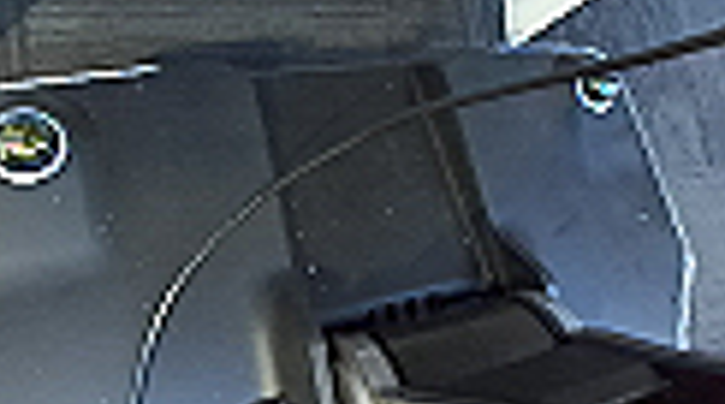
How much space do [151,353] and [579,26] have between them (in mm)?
904

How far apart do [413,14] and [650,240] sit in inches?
19.47

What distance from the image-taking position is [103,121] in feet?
1.334

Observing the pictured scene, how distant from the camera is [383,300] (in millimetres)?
467

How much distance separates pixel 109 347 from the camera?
365mm

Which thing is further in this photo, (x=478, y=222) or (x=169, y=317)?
(x=478, y=222)

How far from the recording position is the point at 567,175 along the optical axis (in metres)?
0.551

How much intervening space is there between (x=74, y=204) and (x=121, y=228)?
0.121 feet

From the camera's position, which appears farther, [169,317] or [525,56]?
[525,56]

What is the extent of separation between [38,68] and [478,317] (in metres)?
0.583

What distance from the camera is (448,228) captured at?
1.692ft

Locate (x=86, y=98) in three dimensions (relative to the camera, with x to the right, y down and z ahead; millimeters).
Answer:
(-213, -80, 407)

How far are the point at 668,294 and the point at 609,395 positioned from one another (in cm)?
34.9

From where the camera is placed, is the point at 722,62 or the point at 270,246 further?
the point at 722,62

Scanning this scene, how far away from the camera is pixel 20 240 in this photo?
14.34 inches

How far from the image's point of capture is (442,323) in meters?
0.389

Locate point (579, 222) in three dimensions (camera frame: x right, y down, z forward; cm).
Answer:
(21.8, 2.1, 53.9)

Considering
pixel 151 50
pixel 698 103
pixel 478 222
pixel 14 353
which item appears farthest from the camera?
pixel 698 103

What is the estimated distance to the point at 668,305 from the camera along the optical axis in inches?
21.61

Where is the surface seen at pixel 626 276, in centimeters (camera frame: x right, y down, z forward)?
(26.6, 7.5, 54.1)

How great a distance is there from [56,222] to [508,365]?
1.056 feet

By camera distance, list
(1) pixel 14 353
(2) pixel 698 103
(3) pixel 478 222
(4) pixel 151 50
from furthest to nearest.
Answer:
1. (2) pixel 698 103
2. (4) pixel 151 50
3. (3) pixel 478 222
4. (1) pixel 14 353

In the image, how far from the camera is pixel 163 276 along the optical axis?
39.0 cm
